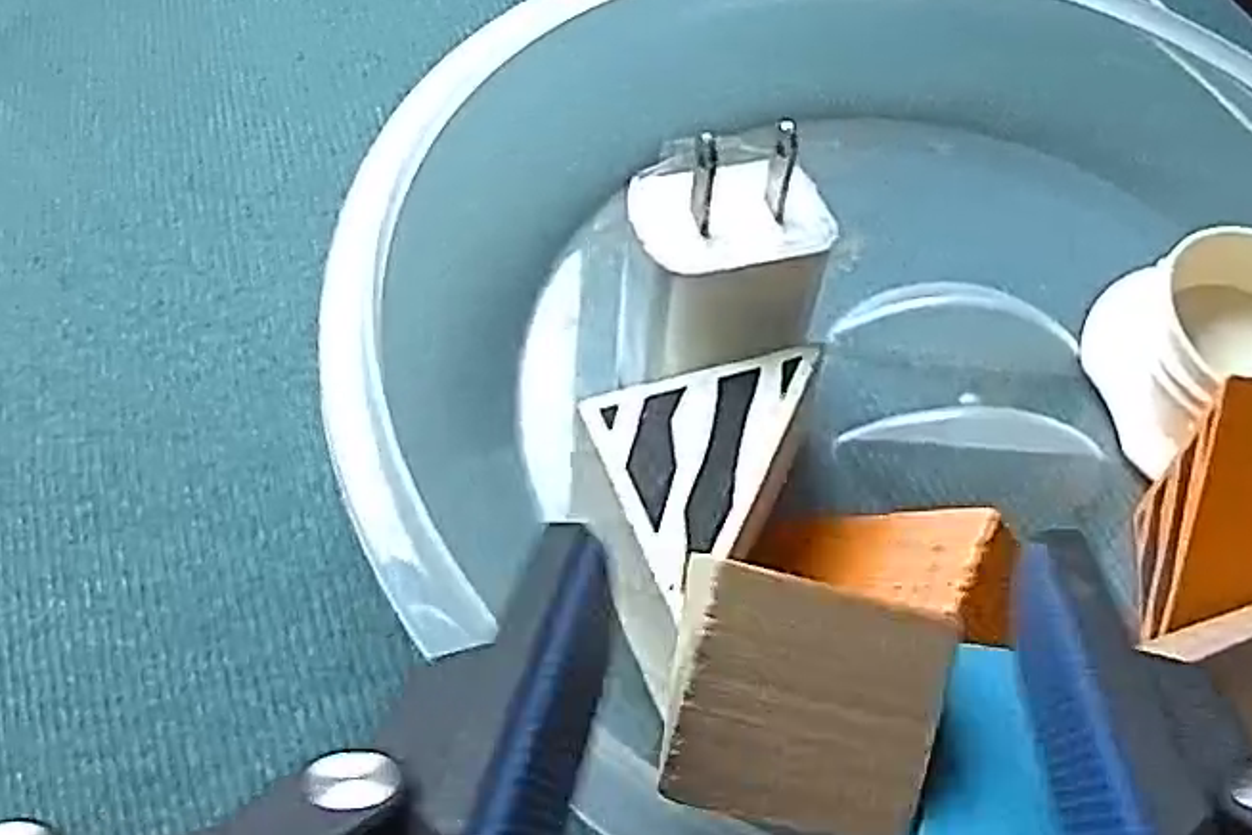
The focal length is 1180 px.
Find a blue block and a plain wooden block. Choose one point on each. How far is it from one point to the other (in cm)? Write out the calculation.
Blue block: pixel (988, 822), depth ~ 12.6 cm
Plain wooden block: pixel (806, 692), depth ~ 11.9 cm
Offset in the image plane ~ 2.9 cm
Depth offset = 12.6 - 11.9 = 0.7 cm
Straight-line distance = sqrt(offset in the image plane**2 + depth offset**2) = sqrt(2.9**2 + 0.7**2) = 3.0 cm
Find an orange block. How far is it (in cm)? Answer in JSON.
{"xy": [1243, 519], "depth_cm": 17.8}
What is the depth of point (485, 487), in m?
0.182
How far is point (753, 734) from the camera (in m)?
0.118
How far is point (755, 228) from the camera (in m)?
0.182
